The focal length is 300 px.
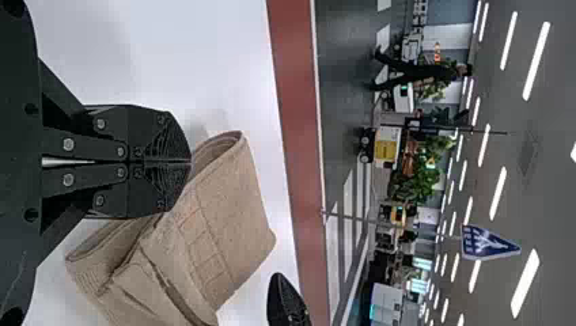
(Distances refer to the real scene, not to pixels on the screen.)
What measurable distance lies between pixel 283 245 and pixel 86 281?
41.4 cm

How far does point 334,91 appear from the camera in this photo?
384.2cm

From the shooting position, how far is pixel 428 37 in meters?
12.540

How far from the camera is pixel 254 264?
1.270 ft

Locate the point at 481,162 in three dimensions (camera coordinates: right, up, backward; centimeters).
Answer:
(501.7, -1.5, -757.3)

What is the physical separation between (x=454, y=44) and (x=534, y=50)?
8242mm

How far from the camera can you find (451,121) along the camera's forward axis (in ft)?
19.640

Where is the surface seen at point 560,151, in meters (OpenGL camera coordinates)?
(3.474, 0.132, -3.719)

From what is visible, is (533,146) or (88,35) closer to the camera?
(88,35)

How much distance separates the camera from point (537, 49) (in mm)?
4902

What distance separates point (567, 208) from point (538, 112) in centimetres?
190.2

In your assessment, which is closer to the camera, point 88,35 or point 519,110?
point 88,35

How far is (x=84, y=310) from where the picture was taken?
237 mm

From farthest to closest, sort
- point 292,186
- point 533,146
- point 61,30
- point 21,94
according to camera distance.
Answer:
point 533,146, point 292,186, point 61,30, point 21,94

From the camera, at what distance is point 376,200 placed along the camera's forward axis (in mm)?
8096

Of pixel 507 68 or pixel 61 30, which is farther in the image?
pixel 507 68

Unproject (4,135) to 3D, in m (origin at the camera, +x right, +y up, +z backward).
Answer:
(-0.087, 0.008, -0.089)

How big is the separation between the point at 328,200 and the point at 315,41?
2102 mm

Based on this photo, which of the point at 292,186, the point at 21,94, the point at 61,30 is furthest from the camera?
the point at 292,186

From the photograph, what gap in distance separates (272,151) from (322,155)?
3.219 metres

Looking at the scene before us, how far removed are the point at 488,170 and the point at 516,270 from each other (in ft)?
10.470

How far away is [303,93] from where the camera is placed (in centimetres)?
288.3

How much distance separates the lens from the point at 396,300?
24.293ft
